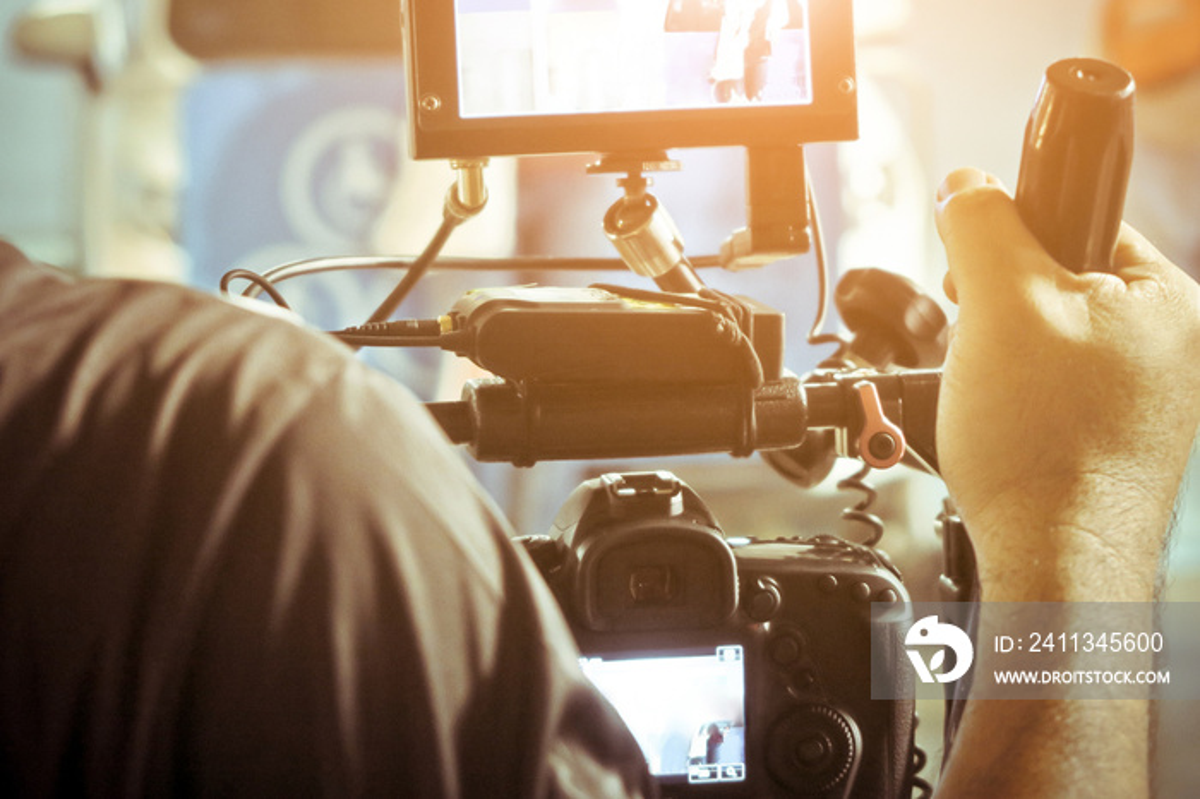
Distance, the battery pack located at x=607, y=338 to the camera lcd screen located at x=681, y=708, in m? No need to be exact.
0.14 meters

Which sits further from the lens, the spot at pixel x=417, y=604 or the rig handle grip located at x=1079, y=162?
the rig handle grip located at x=1079, y=162

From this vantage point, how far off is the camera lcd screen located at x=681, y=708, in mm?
610 millimeters

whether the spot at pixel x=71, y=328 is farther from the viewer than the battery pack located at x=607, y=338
no

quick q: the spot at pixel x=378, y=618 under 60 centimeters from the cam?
yes

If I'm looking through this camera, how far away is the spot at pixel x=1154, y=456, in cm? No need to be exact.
52 centimeters

